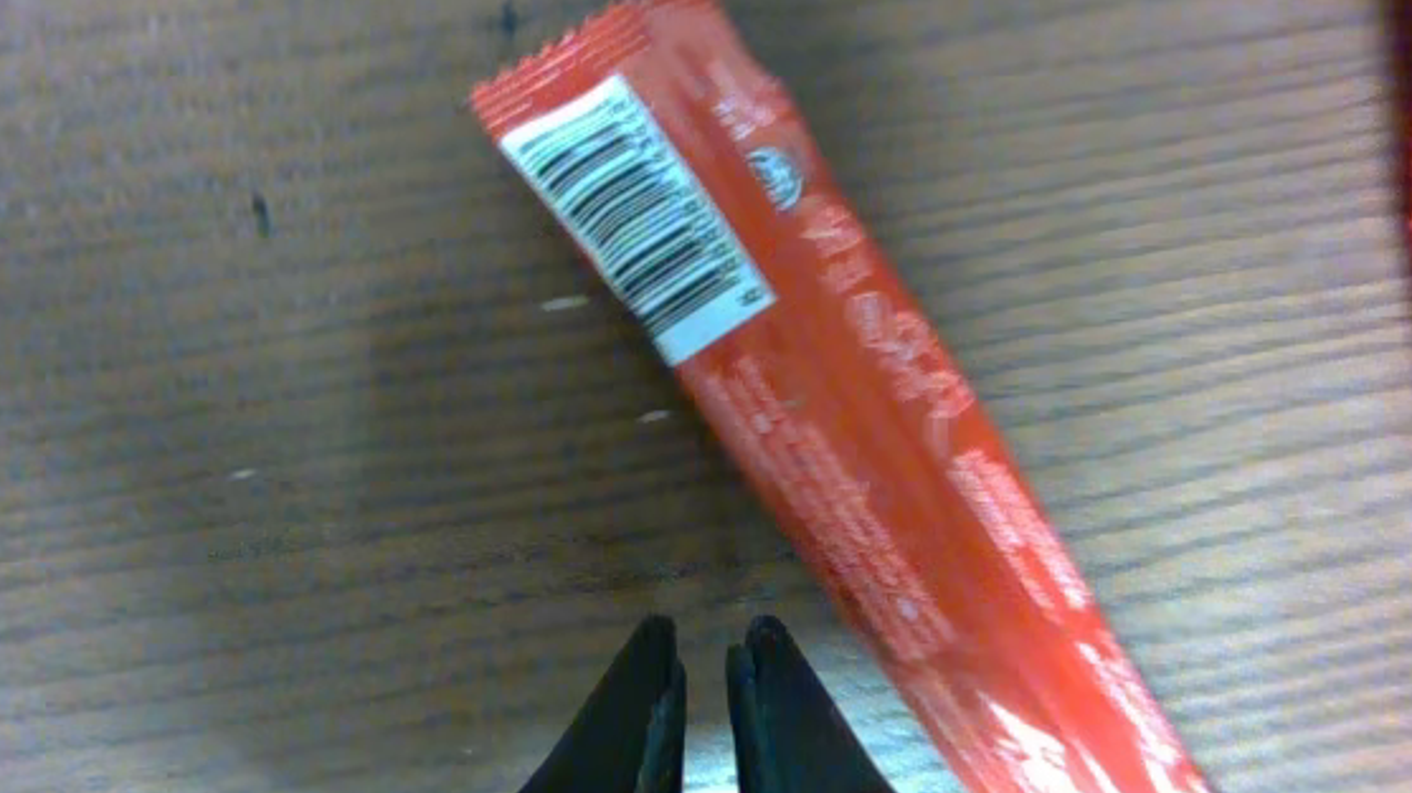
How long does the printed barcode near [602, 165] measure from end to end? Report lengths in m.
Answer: 0.030
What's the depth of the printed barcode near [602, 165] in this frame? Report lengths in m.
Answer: 0.090
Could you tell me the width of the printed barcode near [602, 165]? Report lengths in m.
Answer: 0.015
